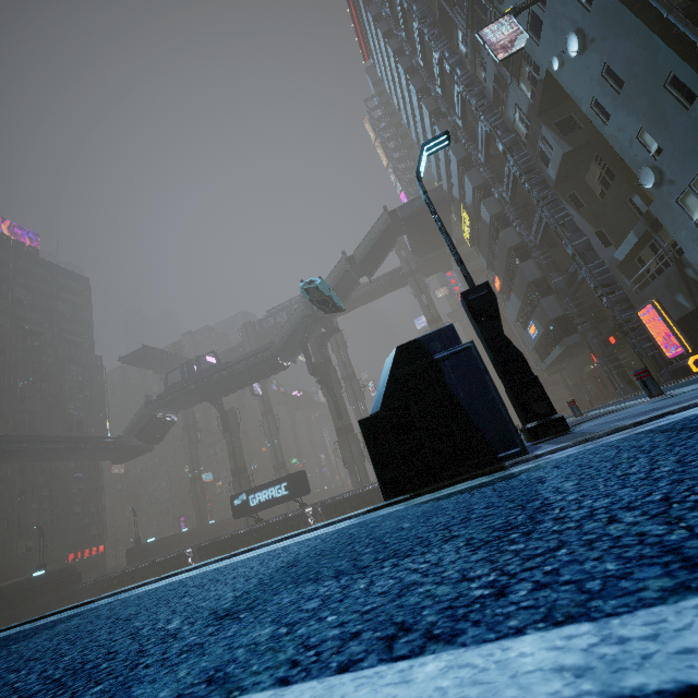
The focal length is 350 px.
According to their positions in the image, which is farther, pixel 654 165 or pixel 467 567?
pixel 654 165

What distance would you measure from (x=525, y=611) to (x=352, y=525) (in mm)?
2855

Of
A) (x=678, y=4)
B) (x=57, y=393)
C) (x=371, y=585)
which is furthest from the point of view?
(x=57, y=393)

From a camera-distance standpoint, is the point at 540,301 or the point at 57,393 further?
the point at 57,393

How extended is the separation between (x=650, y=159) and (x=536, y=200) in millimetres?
6077

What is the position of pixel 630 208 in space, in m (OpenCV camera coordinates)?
(14.93, -7.42, 18.48)

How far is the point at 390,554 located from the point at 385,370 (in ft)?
13.3

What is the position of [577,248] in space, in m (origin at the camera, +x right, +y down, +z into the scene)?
(11.95, -5.28, 18.25)

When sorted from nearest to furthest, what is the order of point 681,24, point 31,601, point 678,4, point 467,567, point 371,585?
point 467,567 → point 371,585 → point 681,24 → point 678,4 → point 31,601

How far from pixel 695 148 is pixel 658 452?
53.4 ft

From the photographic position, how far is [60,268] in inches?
2395

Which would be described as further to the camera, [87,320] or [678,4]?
[87,320]

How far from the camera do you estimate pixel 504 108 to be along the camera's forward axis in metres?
23.8

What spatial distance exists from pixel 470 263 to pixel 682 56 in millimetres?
41821

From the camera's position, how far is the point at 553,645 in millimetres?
567

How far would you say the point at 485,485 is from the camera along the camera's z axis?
2807 millimetres

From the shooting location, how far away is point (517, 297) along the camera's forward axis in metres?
28.2

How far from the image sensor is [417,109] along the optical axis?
33625mm

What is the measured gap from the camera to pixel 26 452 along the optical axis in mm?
36875

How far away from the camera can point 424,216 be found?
4159cm

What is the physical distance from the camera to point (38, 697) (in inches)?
49.8

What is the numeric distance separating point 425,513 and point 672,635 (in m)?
2.10

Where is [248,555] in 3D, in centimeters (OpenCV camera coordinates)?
(-112, 229, 387)
